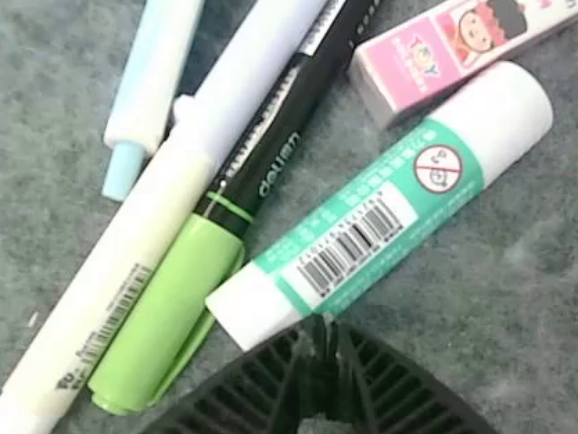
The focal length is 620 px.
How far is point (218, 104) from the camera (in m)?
0.126
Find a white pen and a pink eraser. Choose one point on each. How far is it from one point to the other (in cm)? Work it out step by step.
White pen: at (40, 390), depth ≈ 12.0 cm
Pink eraser: at (410, 65), depth ≈ 13.1 cm
Difference in the image plane ≈ 9.7 cm
Depth difference = 13.1 - 12.0 = 1.1 cm
Straight-line distance = sqrt(difference in the image plane^2 + depth difference^2) = sqrt(9.7^2 + 1.1^2) = 9.8 cm
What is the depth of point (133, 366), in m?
0.122
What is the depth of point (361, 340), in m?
0.118
